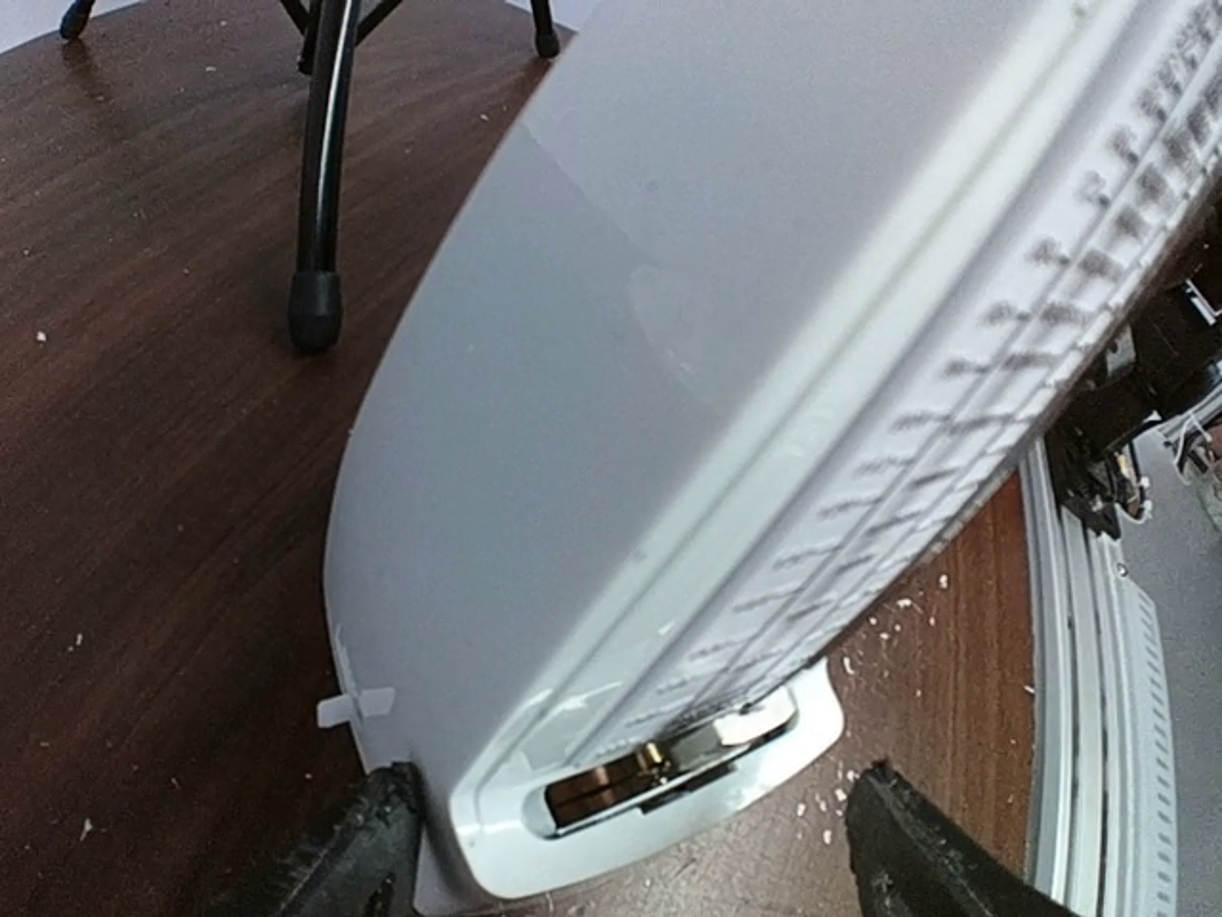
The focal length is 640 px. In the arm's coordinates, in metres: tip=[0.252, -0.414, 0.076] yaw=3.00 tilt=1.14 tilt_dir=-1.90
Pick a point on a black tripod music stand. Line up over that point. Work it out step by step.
Black tripod music stand: at (333, 27)
Where the gripper would land: (630, 807)
Error right in the image ≈ -0.115 m
Error up in the image ≈ 0.187 m
Image right, in the arm's axes = (cos(yaw), sin(yaw)) = (cos(3.00), sin(3.00)) = (-0.990, 0.141)
Image up, in the arm's axes = (-sin(yaw), cos(yaw)) = (-0.141, -0.990)
Move = error right × image right + error up × image up = -0.115 × (-0.990, 0.141) + 0.187 × (-0.141, -0.990) = (0.087, -0.201) m
Goal = tip + move = (0.252, -0.414) + (0.087, -0.201) = (0.339, -0.615) m
Distance to move = √(0.087² + (-0.201)²) = 0.219 m
Lined up to begin with (within 0.02 m)? 0.219 ≥ 0.02, so no
